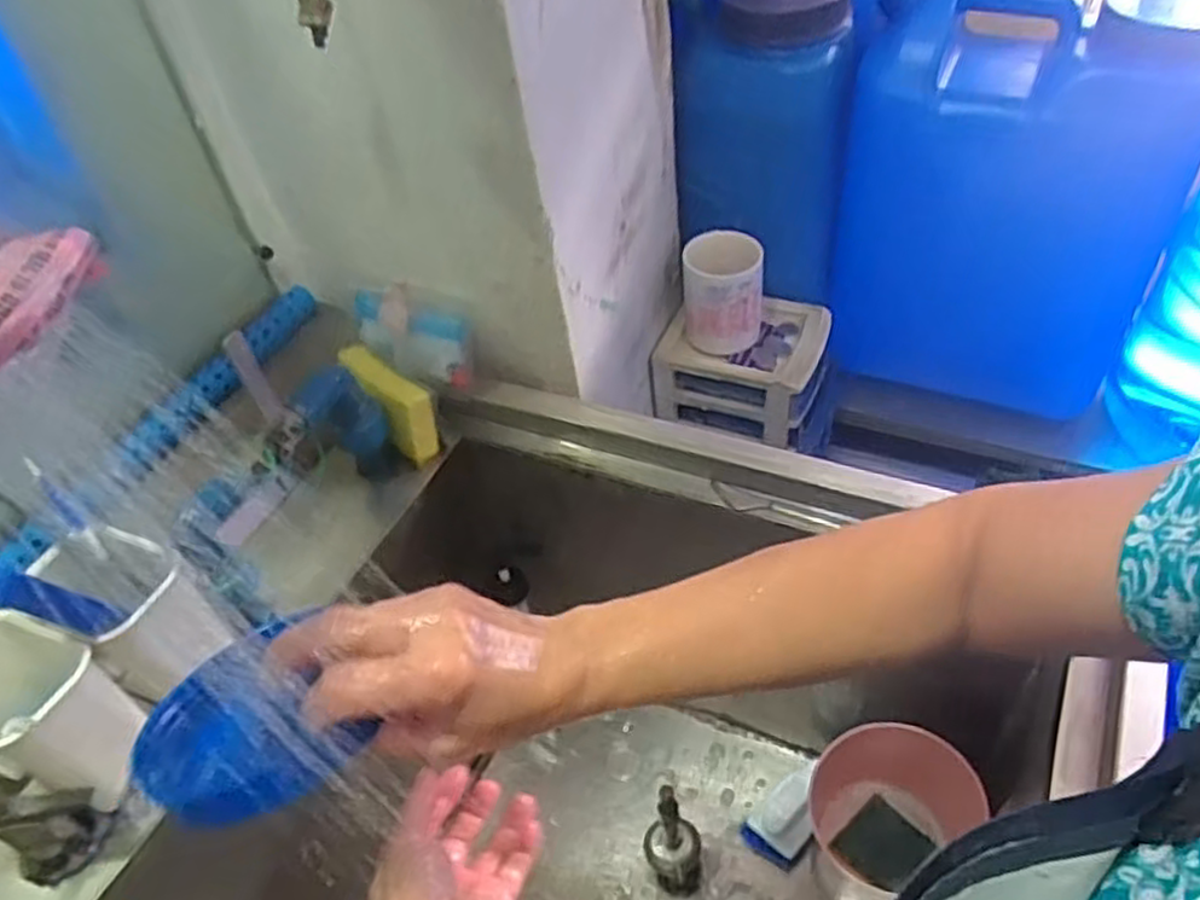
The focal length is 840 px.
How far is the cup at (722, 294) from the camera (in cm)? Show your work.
Endpoints: (722, 229), (722, 358)
True size: about 13.2 cm
Apparent size = 358 - 229 = 129 px
Distance from the camera = focal length * true size / apparent size = 840 * 13.2 / 129 = 86.0 cm
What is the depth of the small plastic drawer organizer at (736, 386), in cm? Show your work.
Endpoints: (650, 372), (826, 372)
True size: about 19.3 cm
Apparent size = 826 - 650 = 176 px
Distance from the camera = focal length * true size / apparent size = 840 * 19.3 / 176 = 92.1 cm
